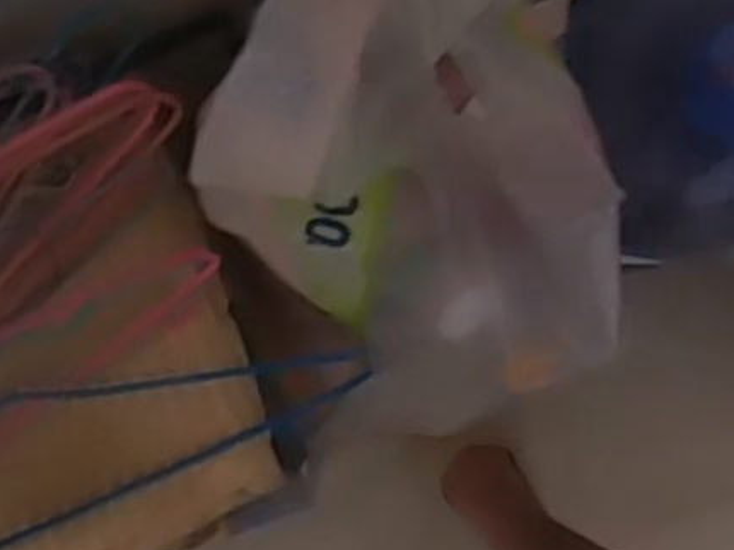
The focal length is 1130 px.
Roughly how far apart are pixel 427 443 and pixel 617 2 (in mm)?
467

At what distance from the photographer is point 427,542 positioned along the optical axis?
116.2 cm

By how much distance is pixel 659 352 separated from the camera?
124.9 centimetres

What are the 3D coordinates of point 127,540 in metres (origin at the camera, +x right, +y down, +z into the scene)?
(-0.144, 0.160, 0.683)

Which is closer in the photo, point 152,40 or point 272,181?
point 272,181

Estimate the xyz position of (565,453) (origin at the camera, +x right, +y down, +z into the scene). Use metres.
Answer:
(0.223, 0.200, 1.258)

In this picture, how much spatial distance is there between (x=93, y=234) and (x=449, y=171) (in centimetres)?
20.6

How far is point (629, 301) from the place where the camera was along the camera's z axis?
1252 mm

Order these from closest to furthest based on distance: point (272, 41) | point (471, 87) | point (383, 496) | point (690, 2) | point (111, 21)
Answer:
point (272, 41), point (471, 87), point (111, 21), point (690, 2), point (383, 496)

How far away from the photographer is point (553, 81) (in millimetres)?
638

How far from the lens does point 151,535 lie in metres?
0.686

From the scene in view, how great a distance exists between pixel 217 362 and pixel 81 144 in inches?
5.73

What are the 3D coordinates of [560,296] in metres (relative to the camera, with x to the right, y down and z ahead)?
(0.114, 0.013, 0.663)

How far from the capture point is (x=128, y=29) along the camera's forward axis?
636mm

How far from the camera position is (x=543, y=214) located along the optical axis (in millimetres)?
598

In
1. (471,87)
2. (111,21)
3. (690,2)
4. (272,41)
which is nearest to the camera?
(272,41)

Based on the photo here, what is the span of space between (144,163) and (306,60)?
7.01 inches

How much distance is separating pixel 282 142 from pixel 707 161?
48.6cm

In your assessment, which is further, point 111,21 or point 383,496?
point 383,496

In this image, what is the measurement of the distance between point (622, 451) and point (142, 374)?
2.440ft

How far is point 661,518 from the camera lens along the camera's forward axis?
4.100ft

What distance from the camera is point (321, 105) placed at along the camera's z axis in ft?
1.692

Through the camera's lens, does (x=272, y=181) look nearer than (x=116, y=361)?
Yes
